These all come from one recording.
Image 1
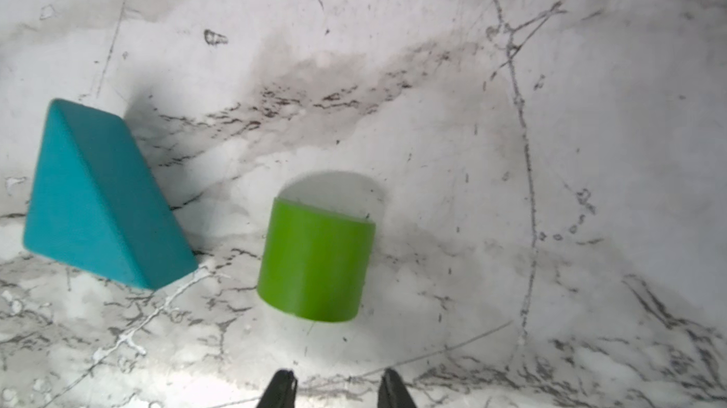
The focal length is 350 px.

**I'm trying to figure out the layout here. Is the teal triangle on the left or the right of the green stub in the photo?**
Left

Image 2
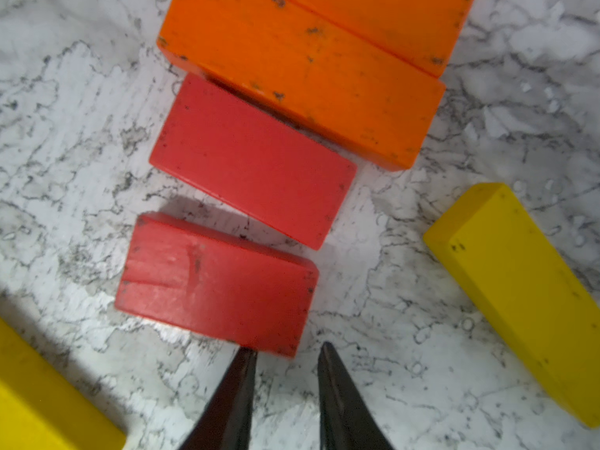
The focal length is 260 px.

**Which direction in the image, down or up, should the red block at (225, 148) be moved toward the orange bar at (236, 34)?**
Up

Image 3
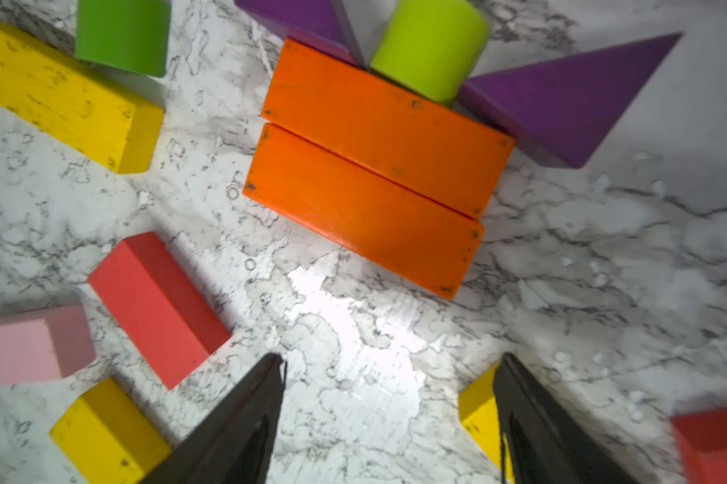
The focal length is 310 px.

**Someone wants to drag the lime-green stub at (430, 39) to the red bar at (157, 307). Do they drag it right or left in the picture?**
Left

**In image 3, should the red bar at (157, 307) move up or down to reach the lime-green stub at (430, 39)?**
Up

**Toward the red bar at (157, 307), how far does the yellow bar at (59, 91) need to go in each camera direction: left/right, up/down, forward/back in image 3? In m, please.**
Right by 0.039 meters; down by 0.086 meters; forward by 0.003 meters

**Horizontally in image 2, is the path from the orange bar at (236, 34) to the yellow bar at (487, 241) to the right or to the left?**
Right

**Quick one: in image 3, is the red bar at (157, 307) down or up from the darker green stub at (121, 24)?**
Down

